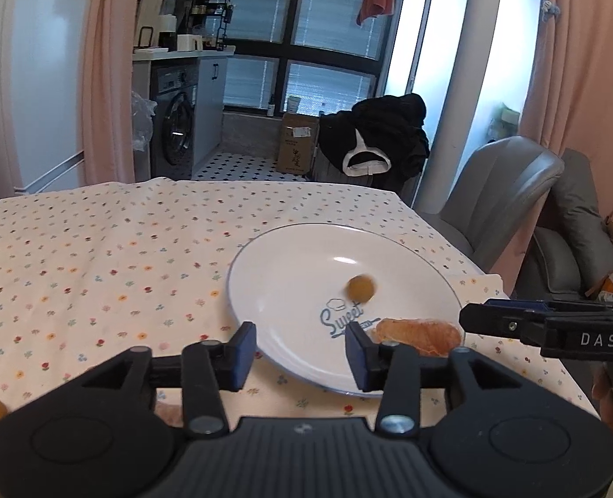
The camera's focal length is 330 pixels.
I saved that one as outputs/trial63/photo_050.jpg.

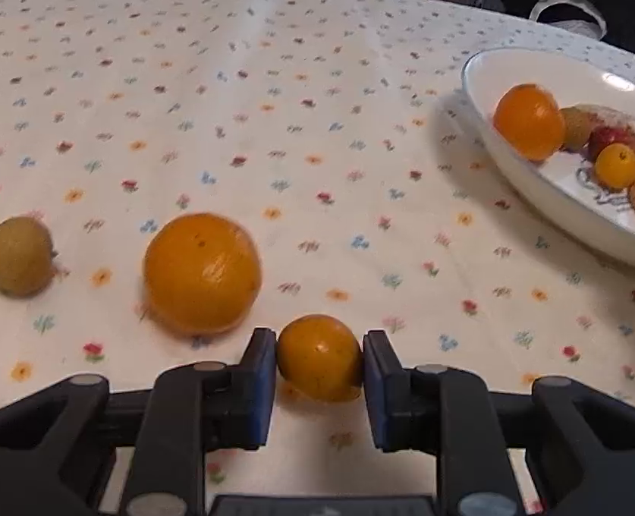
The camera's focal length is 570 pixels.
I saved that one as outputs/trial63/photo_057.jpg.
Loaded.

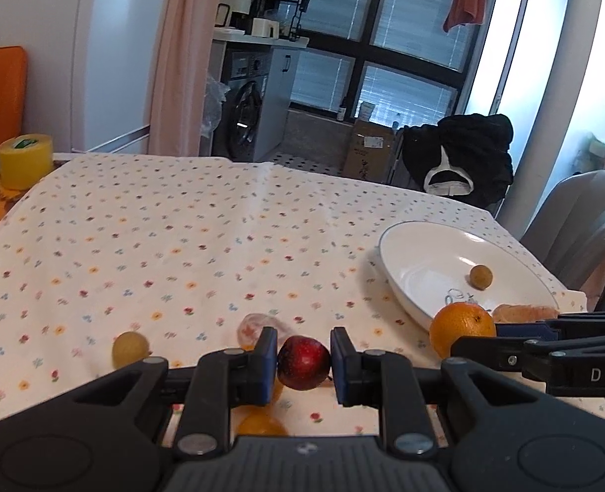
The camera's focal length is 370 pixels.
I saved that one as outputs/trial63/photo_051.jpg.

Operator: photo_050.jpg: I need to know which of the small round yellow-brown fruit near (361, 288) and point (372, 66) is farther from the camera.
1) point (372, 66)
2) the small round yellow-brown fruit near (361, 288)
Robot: 1
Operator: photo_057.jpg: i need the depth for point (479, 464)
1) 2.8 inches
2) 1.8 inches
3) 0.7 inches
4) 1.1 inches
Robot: 1
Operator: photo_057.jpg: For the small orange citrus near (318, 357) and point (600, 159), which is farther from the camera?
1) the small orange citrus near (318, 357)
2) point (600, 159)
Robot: 2
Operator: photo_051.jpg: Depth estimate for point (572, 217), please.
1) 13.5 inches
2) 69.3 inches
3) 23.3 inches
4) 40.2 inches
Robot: 4
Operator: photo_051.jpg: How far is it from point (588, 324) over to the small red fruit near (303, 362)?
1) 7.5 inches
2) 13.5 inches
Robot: 1
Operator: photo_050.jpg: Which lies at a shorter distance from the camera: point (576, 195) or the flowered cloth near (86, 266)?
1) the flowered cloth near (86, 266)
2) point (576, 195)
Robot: 1
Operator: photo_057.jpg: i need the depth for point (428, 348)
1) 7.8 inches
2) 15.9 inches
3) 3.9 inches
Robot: 1
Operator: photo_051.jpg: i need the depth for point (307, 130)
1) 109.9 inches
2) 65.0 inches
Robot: 1
